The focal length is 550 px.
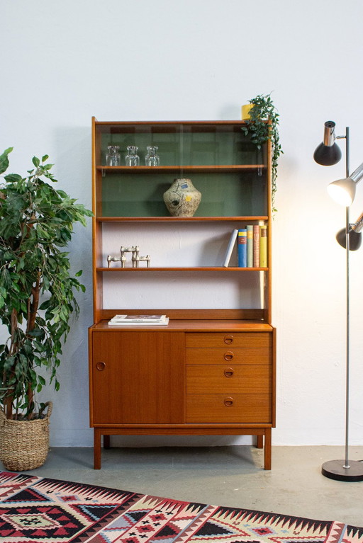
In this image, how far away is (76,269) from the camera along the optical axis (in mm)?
3727

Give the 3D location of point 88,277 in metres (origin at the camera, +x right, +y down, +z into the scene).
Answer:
(-0.63, 0.04, 3.73)

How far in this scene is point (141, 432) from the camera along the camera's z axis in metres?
3.27

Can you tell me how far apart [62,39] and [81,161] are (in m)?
0.83

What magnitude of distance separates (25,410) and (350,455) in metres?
2.14

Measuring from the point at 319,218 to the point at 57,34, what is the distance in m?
2.16

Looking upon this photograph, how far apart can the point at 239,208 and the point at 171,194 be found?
1.47 feet

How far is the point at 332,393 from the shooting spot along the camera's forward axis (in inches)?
146

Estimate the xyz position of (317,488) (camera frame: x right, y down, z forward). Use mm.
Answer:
(735, 1178, 2967)

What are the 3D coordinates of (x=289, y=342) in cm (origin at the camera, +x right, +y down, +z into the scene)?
(73, 48, 371)

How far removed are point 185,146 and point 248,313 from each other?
1.17 metres

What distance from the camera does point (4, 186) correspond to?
11.4ft

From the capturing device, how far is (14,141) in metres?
3.71

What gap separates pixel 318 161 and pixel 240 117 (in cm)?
69

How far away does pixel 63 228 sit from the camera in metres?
3.22

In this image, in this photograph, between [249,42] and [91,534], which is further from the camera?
[249,42]

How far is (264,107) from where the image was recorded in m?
3.43

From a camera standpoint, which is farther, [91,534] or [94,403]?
[94,403]

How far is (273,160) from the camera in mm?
3506

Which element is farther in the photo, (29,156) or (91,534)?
(29,156)

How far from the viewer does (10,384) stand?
10.4 feet
